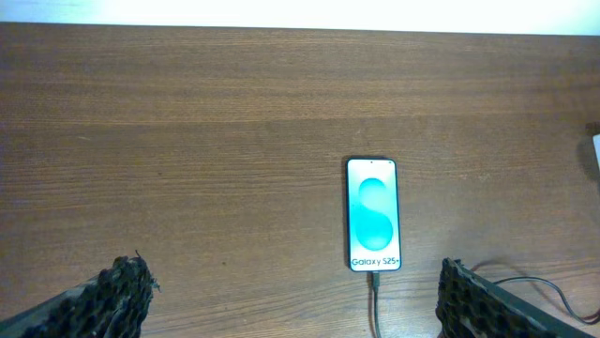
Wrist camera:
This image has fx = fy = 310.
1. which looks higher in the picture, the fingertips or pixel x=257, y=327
In the picture, the fingertips appear higher than pixel x=257, y=327.
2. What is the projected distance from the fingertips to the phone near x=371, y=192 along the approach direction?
Around 309 millimeters to go.
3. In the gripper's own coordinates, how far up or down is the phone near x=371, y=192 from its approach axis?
Move the gripper 151 millimeters down.
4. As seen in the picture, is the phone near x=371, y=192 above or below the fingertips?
The phone near x=371, y=192 appears above the fingertips in the picture.
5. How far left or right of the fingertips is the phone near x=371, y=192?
About 102 millimeters to the right, I think.
